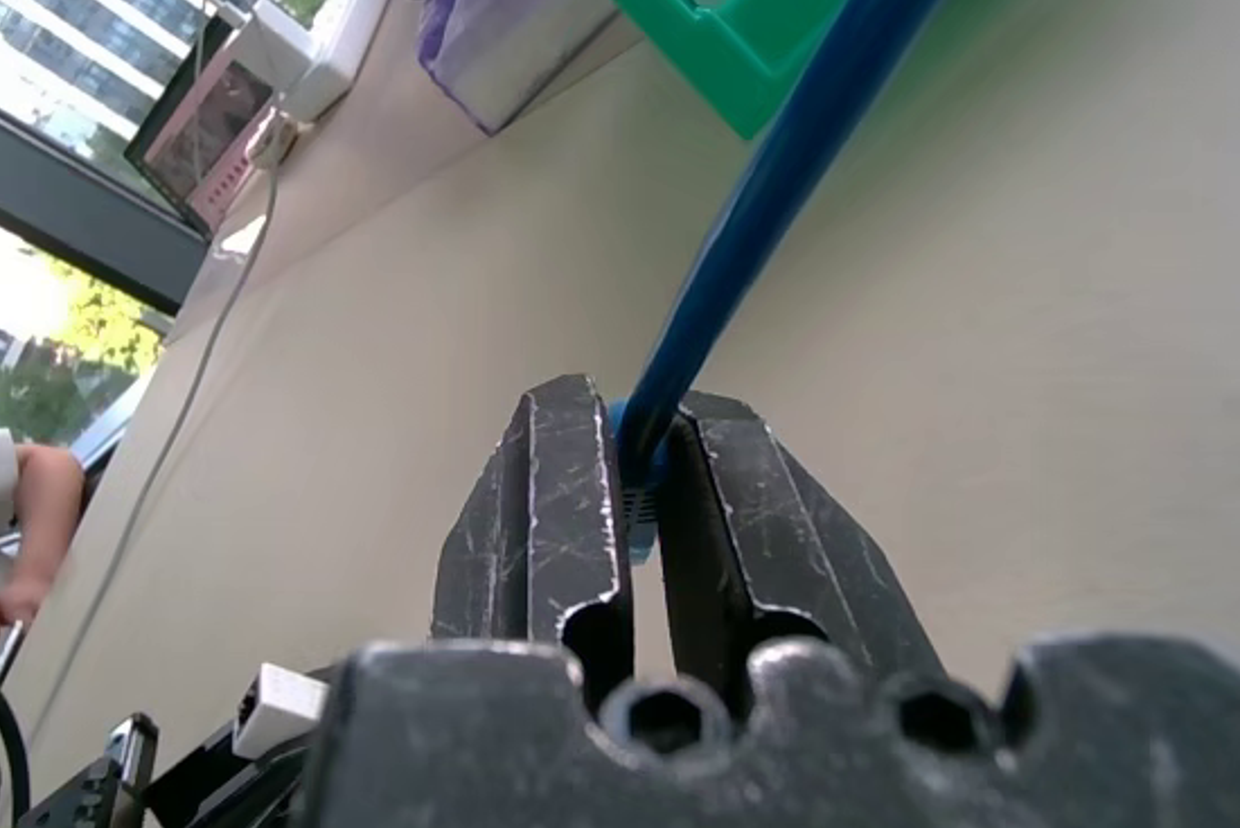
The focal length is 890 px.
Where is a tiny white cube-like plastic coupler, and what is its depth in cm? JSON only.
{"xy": [280, 709], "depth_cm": 22.5}
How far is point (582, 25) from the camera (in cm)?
33.3
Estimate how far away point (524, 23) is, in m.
0.329
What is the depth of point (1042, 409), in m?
0.153
